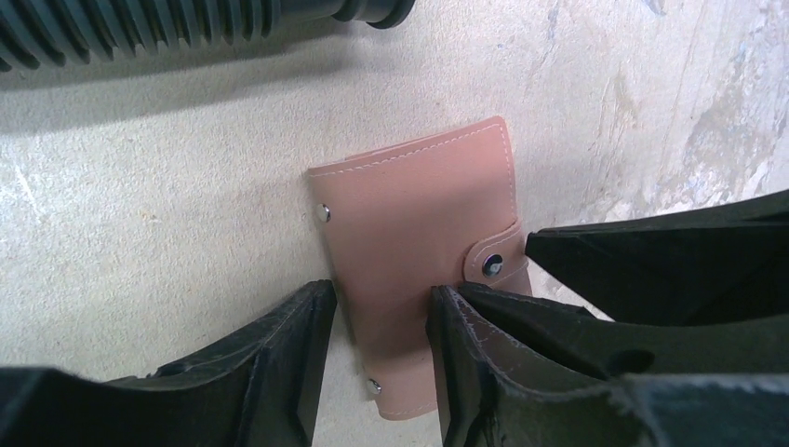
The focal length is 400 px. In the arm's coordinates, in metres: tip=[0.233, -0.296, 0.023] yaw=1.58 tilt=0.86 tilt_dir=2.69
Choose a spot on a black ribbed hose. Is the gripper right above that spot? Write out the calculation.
Black ribbed hose: pixel (53, 30)
Going straight down, the gripper lands at: (378, 291)
Error right in the picture ≈ -0.083 m
Error up in the picture ≈ 0.069 m
Picture right, in the arm's axes = (cos(yaw), sin(yaw)) = (cos(1.58), sin(1.58)) = (-0.009, 1.000)
Picture up, in the arm's axes = (-sin(yaw), cos(yaw)) = (-1.000, -0.009)
Move = error right × picture right + error up × picture up = -0.083 × (-0.009, 1.000) + 0.069 × (-1.000, -0.009) = (-0.068, -0.084) m
New position = tip + move = (0.233, -0.296) + (-0.068, -0.084) = (0.165, -0.380) m
Distance to move = √((-0.068)² + (-0.084)²) = 0.108 m
Lined up (within 0.02 m)? 0.108 ≥ 0.02, so no
